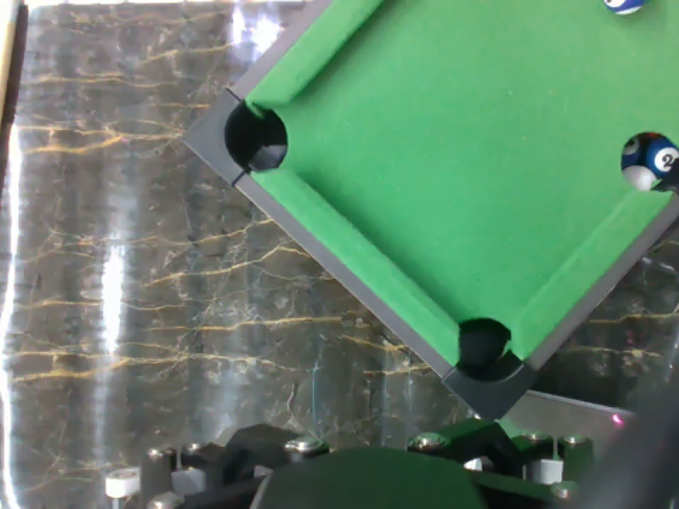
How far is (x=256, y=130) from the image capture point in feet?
1.226

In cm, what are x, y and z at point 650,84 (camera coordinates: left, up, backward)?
(-17.9, 9.8, -36.0)

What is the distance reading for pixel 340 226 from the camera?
0.351 metres

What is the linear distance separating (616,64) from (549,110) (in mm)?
47

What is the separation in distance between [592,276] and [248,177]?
19.7cm

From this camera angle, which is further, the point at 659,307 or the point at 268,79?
the point at 659,307

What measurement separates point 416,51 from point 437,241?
0.110 metres

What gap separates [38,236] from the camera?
1.417 feet

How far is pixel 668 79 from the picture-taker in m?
0.359

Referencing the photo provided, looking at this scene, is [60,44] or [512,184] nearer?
[512,184]

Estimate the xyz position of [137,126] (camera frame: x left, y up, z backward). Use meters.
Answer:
(0.132, 0.084, -0.430)

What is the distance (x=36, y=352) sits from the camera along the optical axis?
0.431 meters

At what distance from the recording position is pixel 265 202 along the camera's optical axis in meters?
0.355

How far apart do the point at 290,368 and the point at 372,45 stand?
0.685ft

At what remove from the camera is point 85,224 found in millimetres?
431

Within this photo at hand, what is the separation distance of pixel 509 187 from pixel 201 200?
200 millimetres

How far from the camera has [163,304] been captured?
0.429 meters

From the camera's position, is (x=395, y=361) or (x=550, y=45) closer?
(x=550, y=45)

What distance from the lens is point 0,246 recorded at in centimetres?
43.3

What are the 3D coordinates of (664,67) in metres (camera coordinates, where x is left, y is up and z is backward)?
(-0.187, 0.108, -0.359)

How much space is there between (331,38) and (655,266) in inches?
10.06
